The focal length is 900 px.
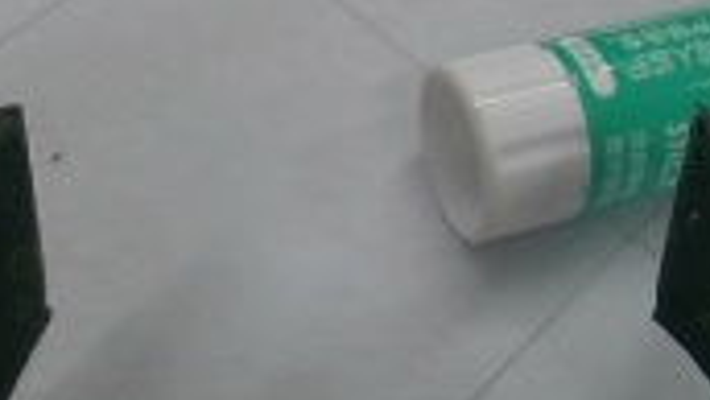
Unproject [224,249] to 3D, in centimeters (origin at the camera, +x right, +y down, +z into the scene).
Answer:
(-1.9, 0.7, 12.9)

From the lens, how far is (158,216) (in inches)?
5.15

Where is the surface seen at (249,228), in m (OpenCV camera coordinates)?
(-0.016, 0.004, 0.131)

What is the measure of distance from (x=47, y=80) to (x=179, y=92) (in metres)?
0.021

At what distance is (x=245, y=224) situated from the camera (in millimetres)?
131

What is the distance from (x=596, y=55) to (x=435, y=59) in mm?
35

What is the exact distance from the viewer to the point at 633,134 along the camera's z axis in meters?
0.117

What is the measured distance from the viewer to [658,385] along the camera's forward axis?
0.125 m

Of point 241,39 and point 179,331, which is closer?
point 179,331

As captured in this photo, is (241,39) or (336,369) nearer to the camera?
(336,369)

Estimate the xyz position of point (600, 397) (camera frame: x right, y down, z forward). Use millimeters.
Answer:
(33, 27, 124)

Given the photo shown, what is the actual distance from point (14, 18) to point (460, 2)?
0.244ft

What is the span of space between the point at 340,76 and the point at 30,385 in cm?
6.7

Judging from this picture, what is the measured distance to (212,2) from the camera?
0.496 ft

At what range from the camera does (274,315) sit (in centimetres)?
12.5

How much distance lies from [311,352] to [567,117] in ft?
0.150

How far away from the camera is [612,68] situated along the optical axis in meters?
0.118

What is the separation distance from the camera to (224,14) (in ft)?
0.492

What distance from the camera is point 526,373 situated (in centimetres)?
12.4

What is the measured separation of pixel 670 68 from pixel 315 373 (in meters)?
0.061
